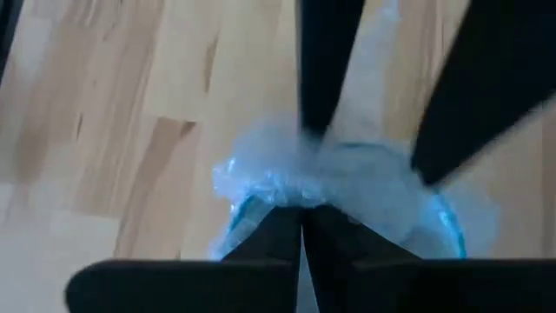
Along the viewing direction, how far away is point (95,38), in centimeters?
21.2cm
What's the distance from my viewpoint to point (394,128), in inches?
8.5in
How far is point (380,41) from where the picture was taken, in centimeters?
22.9cm
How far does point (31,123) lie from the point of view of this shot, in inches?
7.8in
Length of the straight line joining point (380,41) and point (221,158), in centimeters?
15.9cm
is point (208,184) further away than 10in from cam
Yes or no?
No
